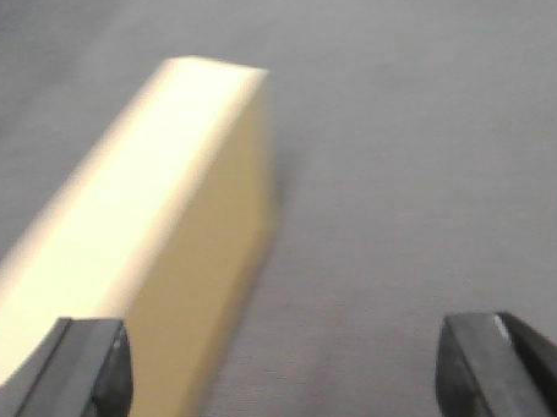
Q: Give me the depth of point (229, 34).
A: 730 mm.
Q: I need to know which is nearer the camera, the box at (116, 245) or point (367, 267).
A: The box at (116, 245).
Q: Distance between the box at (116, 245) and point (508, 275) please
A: 327 mm.
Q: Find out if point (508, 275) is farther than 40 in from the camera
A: Nope.
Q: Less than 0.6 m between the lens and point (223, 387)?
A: Yep.
